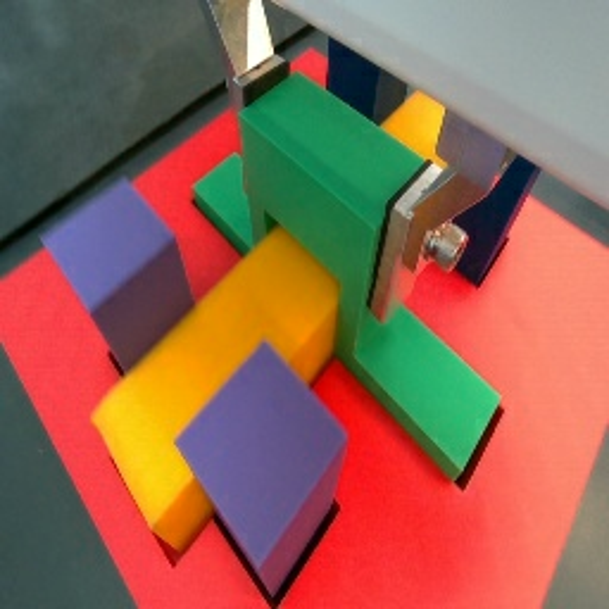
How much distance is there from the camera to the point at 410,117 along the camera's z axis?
18.6cm

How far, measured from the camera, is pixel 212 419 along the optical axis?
0.089 meters

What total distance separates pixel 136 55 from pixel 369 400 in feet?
0.891

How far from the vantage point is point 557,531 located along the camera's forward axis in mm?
130

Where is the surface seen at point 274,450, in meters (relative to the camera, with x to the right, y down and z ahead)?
(-0.005, 0.025, 0.085)

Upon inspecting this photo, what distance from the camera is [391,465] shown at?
140 millimetres

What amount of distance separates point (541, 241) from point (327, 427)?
162mm

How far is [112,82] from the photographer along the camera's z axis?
28.0 cm

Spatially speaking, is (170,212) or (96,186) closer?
(170,212)

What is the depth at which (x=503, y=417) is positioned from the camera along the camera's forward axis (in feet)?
0.487

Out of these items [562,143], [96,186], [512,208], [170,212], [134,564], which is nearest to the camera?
[562,143]

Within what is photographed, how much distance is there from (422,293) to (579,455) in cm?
7.6

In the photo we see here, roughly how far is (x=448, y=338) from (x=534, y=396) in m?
0.037

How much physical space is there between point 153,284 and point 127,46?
9.31 inches

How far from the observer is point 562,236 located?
190 millimetres

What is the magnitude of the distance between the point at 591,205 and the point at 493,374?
7.76 inches

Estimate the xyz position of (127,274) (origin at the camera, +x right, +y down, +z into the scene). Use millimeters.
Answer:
(-50, -7, 109)

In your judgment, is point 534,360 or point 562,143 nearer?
point 562,143

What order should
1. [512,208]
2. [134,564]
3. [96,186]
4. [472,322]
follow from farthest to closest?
[96,186] > [472,322] > [512,208] > [134,564]

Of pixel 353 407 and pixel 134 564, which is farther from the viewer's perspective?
pixel 353 407

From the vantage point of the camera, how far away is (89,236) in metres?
0.115

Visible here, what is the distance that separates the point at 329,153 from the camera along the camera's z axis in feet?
0.403

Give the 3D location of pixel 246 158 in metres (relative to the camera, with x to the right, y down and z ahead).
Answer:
(-0.020, -0.043, 0.144)
